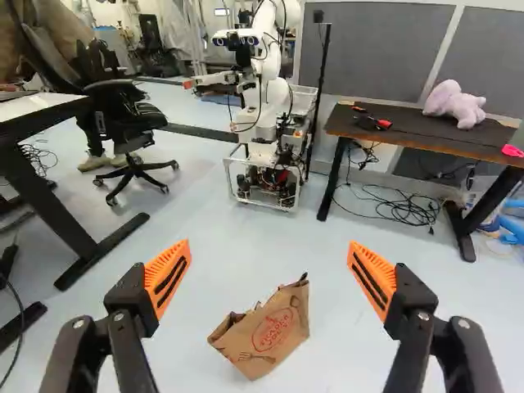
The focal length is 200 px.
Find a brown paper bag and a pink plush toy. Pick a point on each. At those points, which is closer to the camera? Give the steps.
Brown paper bag: at (274, 332), depth ≈ 71.3 cm
Pink plush toy: at (456, 106), depth ≈ 101.0 cm
Compare the depths: 71.3 < 101.0
Closer to the camera: brown paper bag
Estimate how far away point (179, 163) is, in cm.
194.7
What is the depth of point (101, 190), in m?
1.62
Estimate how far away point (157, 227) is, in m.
1.31
